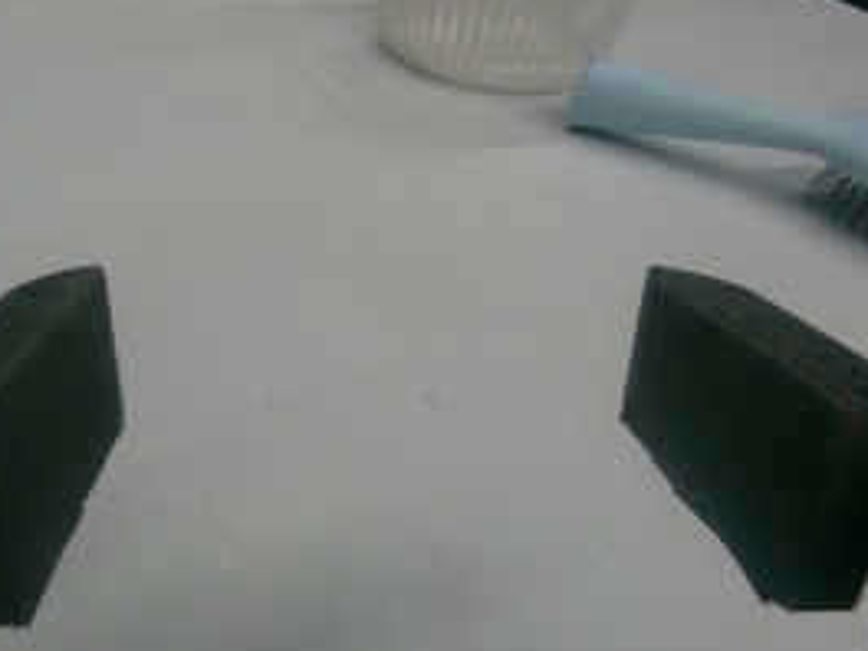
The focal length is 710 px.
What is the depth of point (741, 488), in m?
0.083
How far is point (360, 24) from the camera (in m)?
0.393
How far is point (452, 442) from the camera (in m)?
0.175
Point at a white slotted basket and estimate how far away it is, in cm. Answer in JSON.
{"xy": [501, 24], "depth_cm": 31.8}
